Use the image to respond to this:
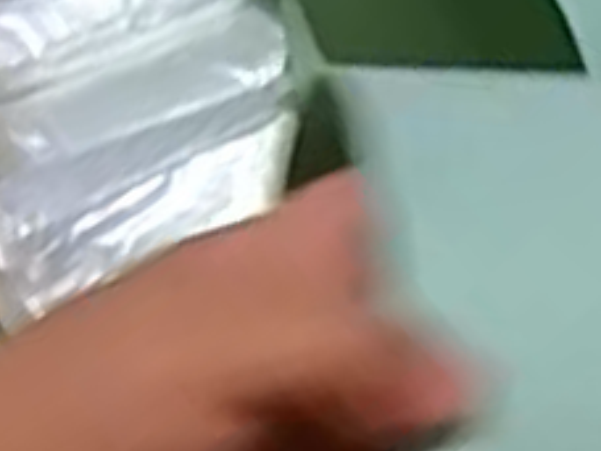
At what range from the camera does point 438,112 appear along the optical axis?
0.354 m

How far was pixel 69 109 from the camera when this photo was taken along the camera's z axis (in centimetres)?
70.6

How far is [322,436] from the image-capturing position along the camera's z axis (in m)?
0.300

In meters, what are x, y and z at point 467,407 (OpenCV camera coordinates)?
(0.030, 0.032, 0.304)

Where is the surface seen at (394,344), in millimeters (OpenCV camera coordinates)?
(16, 21, 295)

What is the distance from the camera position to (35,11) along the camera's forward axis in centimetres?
70.6

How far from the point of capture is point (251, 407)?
292 mm

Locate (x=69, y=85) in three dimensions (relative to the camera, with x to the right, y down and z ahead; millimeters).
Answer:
(-98, -59, 714)

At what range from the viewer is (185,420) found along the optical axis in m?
0.291

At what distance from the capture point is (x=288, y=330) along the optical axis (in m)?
0.294

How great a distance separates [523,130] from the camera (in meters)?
0.357

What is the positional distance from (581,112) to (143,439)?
129mm

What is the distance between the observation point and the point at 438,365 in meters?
0.298
